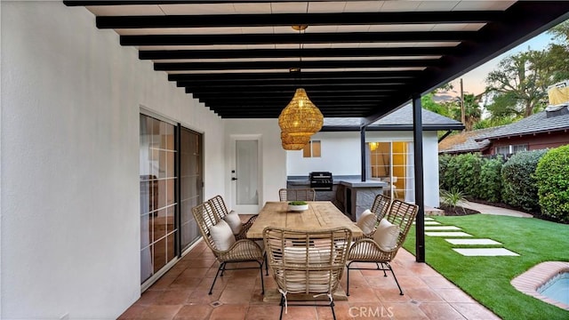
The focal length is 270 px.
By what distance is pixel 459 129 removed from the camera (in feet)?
25.4

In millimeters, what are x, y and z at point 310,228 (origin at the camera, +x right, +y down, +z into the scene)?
(271, 702, 2828)

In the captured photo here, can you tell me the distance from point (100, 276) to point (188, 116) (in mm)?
2711

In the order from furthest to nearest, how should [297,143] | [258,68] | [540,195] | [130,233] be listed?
[540,195] → [297,143] → [258,68] → [130,233]

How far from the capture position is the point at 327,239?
2131 millimetres

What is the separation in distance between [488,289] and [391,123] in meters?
5.62

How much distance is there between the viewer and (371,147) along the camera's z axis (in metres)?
8.52

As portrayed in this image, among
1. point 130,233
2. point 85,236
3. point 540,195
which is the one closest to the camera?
point 85,236

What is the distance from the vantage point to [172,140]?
153 inches

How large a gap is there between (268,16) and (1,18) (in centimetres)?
157

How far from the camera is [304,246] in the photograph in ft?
7.45

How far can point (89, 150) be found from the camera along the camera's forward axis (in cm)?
208

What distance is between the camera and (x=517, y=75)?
13.5 m

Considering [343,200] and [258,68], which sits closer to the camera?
[258,68]

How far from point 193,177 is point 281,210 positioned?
183 centimetres

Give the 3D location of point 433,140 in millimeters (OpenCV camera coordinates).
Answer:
(4472, -574, 8227)

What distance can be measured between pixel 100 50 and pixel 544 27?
3301 mm

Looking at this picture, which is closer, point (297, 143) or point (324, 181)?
point (297, 143)

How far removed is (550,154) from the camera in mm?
6371

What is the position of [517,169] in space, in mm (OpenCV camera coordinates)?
(6262, 250, 7352)

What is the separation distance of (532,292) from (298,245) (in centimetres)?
262

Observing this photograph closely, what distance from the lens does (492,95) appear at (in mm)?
15492
